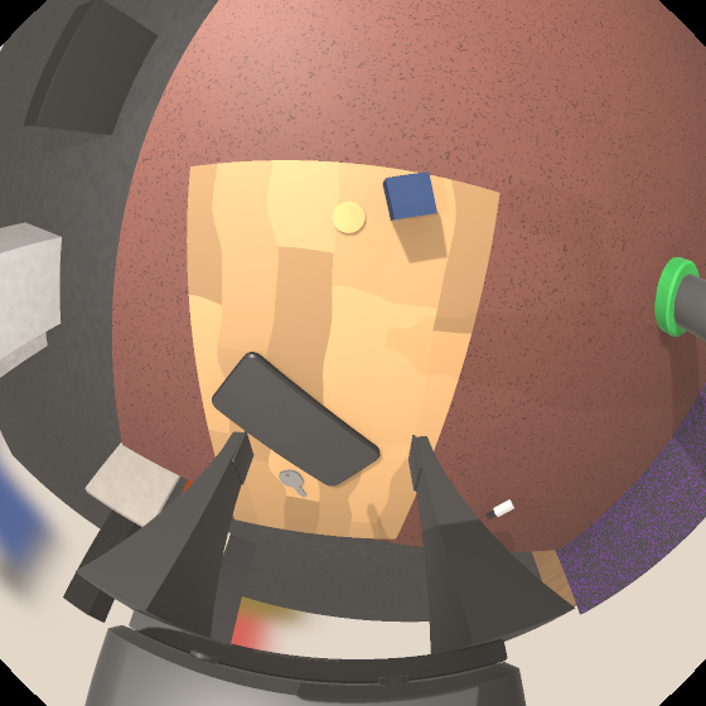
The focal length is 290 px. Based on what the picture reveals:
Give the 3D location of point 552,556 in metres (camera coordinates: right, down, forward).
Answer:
(1.327, 1.352, 1.265)

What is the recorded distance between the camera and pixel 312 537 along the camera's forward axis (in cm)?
189.8

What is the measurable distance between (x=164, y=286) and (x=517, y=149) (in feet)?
0.963

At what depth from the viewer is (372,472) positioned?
278 millimetres

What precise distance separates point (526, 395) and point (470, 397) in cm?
5.9

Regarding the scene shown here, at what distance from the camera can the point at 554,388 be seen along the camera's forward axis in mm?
232

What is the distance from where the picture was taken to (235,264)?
193 millimetres

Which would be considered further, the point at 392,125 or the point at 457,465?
the point at 457,465

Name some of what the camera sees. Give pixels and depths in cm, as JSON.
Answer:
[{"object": "key", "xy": [293, 480], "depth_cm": 28.4}, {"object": "phone", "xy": [291, 421], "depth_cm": 24.2}, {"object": "cube", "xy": [410, 196], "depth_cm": 14.9}, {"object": "plug", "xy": [501, 509], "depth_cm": 30.0}, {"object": "coin", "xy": [348, 217], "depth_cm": 17.7}]

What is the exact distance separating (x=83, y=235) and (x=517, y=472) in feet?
6.282

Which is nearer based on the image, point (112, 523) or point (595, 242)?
point (595, 242)

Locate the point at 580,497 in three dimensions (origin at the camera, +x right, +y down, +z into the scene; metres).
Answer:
(0.359, 0.228, 0.318)

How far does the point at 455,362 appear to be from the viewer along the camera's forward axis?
223 mm

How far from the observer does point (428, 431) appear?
0.253 m

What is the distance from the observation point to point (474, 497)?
299 millimetres

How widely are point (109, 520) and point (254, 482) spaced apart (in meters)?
1.773

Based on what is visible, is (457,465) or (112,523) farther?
(112,523)

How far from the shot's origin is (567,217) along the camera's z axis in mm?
167
